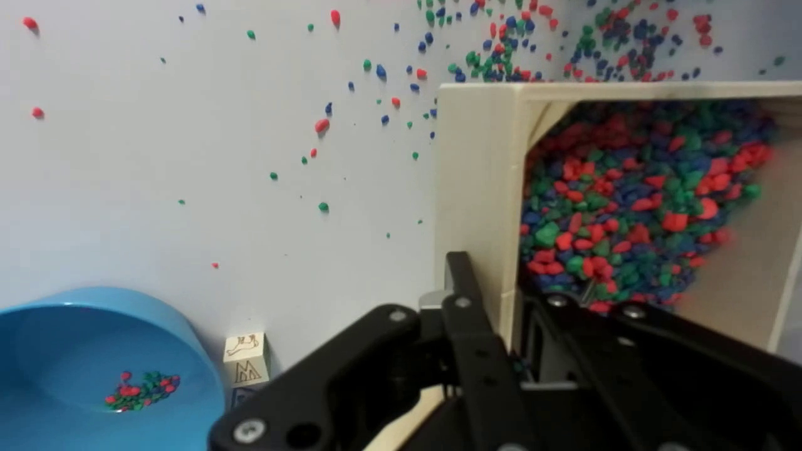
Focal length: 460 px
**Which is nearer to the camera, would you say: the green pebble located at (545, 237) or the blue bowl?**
The green pebble

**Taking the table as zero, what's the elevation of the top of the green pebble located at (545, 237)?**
17.3 cm

